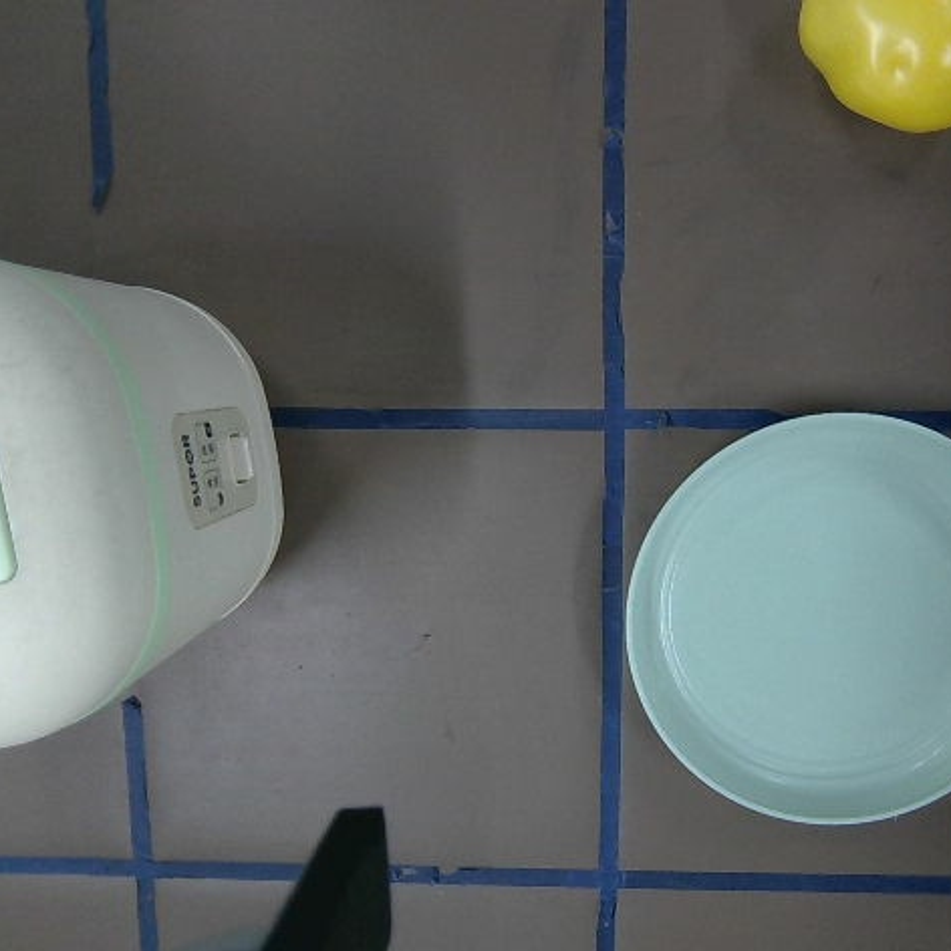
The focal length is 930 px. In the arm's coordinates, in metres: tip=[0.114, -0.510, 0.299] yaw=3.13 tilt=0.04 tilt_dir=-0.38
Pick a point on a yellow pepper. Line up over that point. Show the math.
Yellow pepper: pixel (917, 65)
Where the gripper would land: (646, 558)
Gap right in the image ≈ 0.116 m
Gap up in the image ≈ 0.213 m
Image right, in the arm's axes = (cos(yaw), sin(yaw)) = (cos(3.13), sin(3.13)) = (-1.000, 0.012)
Image up, in the arm's axes = (-sin(yaw), cos(yaw)) = (-0.012, -1.000)
Move = gap right × image right + gap up × image up = 0.116 × (-1.000, 0.012) + 0.213 × (-0.012, -1.000) = (-0.119, -0.212) m
New position = tip + move = (0.114, -0.510) + (-0.119, -0.212) = (-0.005, -0.722) m
Distance to move = √((-0.119)² + (-0.212)²) = 0.243 m
Lined up already (within 0.02 m)? 0.243 ≥ 0.02, so no
